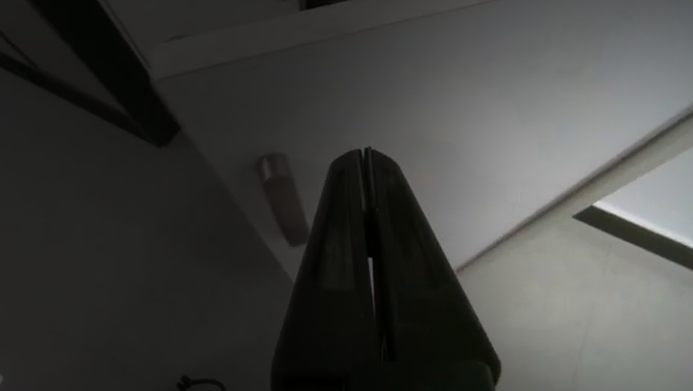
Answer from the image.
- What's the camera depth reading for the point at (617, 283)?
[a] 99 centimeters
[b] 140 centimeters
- a
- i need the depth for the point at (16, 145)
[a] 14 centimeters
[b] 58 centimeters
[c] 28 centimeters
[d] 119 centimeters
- d
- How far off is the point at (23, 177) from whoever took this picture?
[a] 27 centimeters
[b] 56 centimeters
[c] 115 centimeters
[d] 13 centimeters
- c
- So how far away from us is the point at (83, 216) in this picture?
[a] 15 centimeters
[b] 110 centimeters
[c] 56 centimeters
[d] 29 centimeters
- b
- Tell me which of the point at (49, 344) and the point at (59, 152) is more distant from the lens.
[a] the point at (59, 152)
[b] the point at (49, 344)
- a
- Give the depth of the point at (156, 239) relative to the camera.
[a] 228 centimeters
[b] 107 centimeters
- b
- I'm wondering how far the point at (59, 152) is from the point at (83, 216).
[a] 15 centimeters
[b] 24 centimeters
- b
